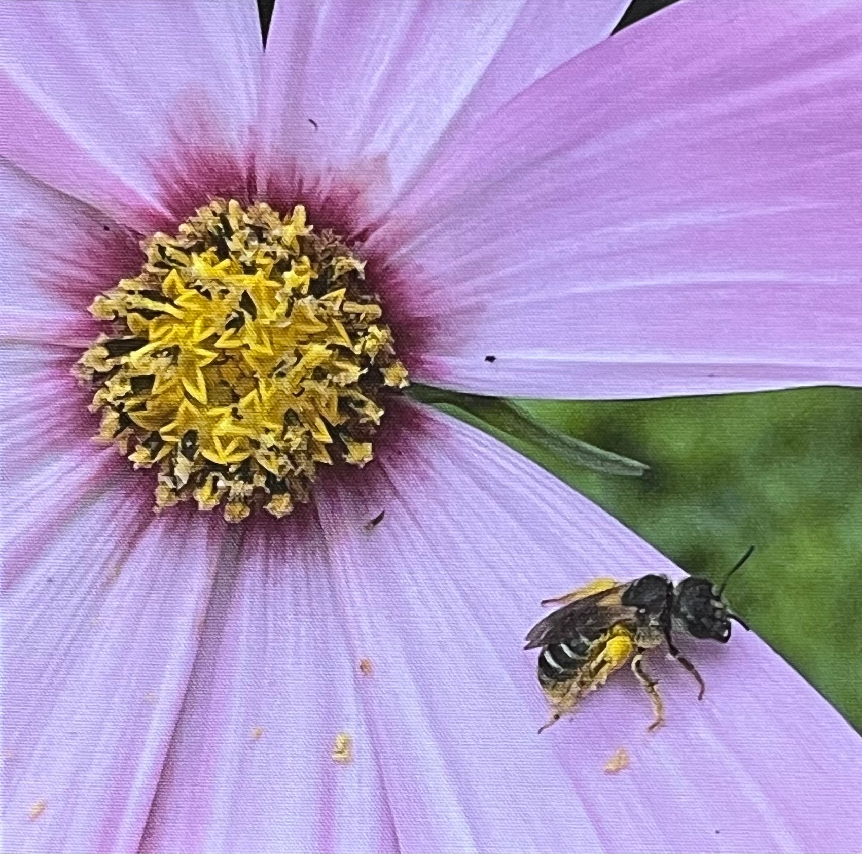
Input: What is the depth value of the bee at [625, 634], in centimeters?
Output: The depth is 7.5 centimeters.
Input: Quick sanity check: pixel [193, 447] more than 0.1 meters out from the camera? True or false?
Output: false
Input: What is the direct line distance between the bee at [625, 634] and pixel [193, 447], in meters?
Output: Close to 0.021 meters.
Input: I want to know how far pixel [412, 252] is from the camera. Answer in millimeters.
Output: It's 75 millimeters away.
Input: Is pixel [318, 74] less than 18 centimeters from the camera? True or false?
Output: true
